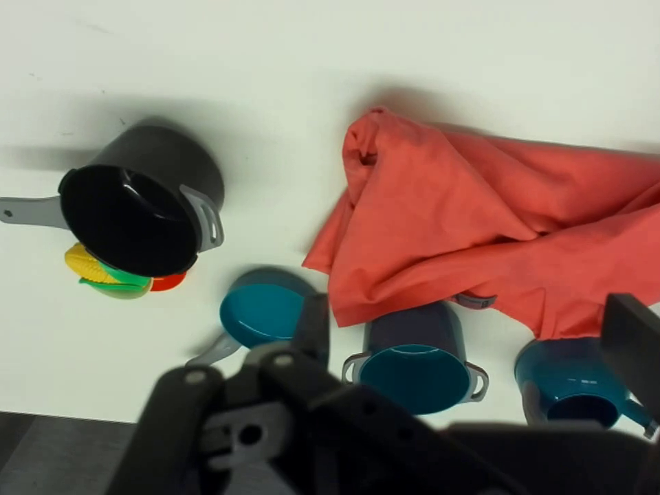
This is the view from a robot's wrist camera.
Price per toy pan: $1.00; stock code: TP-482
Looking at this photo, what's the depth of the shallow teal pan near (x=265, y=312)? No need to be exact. ~59 centimetres
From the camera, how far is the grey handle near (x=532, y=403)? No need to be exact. ~53 centimetres
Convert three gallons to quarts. 12 quarts
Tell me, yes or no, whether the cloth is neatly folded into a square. No, it's crumpled.
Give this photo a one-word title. Cookware
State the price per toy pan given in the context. $1.00
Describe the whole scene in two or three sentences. Toy cookware in black and teal lies on a white surface, seen from above, next to a crumpled red cloth. Some colourful toy food, including yellow and green pieces, is partly hidden by the black pot. Dark gripper parts fill the bottom of the view.
